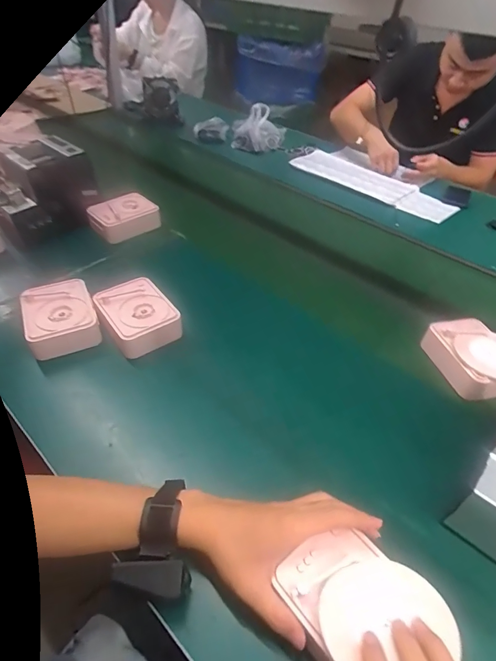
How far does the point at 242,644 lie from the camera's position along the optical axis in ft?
1.15

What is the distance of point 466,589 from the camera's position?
38.4cm

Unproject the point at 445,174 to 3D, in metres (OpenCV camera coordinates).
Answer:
(0.563, -0.445, 1.108)

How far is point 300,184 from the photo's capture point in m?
1.06

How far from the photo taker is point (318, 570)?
1.147ft

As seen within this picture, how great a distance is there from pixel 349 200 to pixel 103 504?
902 millimetres

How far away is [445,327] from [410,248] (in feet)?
3.65

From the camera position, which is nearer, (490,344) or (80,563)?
(80,563)

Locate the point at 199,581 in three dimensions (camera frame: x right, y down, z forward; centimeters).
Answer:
(-4.7, 24.2, 37.6)

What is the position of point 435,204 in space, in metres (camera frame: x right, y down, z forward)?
(0.486, -0.326, 1.007)

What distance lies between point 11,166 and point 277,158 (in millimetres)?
733

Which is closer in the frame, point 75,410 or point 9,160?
point 75,410

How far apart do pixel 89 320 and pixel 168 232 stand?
1.084 feet

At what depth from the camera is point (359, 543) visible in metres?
0.36

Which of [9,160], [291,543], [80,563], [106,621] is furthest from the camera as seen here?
[9,160]

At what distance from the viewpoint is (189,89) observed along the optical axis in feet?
5.89

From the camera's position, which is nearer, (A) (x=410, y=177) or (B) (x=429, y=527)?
(B) (x=429, y=527)

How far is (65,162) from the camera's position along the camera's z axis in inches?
28.96

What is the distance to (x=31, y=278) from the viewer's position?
686 millimetres

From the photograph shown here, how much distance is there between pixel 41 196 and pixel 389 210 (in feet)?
2.56

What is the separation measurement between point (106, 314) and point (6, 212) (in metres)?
0.33

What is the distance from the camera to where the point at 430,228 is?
96.0 centimetres

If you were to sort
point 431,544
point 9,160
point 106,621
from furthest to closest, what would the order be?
point 9,160
point 106,621
point 431,544
